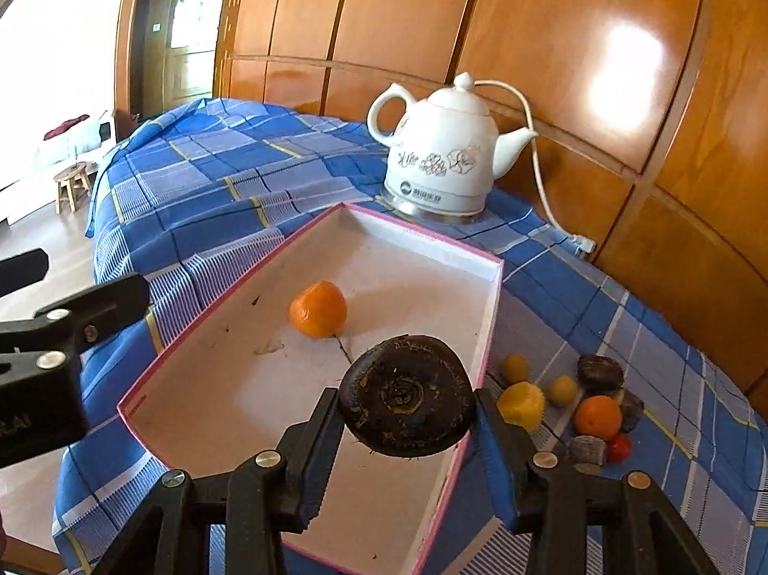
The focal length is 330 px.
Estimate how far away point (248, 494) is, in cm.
6.1
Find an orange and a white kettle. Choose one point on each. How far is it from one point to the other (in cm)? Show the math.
Orange: at (319, 309), depth ≈ 22.4 cm
White kettle: at (445, 147), depth ≈ 36.7 cm
Gap across the image ≈ 22.4 cm
Depth gap = 36.7 − 22.4 = 14.3 cm
Straight-line distance = √(gap across the image² + depth gap²) = √(22.4² + 14.3²) = 26.6 cm
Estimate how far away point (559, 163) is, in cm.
46.0
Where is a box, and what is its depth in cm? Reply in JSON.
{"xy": [491, 303], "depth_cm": 28.4}
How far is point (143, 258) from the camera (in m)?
0.244
